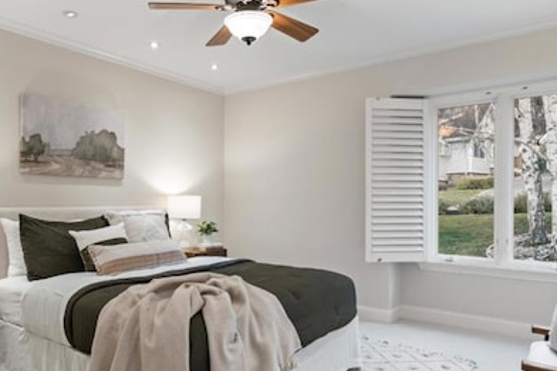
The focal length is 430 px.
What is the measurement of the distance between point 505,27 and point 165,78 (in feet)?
11.1

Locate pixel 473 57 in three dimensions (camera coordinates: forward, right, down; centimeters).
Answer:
(418, 176, -116)

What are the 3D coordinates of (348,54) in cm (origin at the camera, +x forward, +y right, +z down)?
(447, 68, -130)

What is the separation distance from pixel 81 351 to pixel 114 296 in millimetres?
342

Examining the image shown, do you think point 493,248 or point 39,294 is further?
point 493,248

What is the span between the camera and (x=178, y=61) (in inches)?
179

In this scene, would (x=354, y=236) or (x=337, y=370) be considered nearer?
(x=337, y=370)

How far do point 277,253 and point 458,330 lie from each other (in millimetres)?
2083

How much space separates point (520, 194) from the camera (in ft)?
14.0

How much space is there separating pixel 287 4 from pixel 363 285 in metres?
3.07

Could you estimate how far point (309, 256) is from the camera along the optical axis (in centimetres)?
503

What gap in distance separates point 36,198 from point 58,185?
0.24m

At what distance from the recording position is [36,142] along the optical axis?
12.1 ft

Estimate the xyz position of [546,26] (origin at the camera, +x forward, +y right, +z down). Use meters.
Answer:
(3.83, 2.18, -1.30)

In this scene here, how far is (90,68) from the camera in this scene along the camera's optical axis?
417 centimetres

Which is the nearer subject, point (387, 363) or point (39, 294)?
point (39, 294)

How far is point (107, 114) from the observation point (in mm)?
4258

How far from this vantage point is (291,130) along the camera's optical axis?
17.0 ft

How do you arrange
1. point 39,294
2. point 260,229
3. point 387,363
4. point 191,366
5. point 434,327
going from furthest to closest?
1. point 260,229
2. point 434,327
3. point 387,363
4. point 39,294
5. point 191,366

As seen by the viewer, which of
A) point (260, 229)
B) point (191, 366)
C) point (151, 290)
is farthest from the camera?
point (260, 229)

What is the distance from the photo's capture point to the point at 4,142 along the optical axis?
138 inches

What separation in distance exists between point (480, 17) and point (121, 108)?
3396 millimetres

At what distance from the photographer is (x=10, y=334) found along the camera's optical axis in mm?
2816
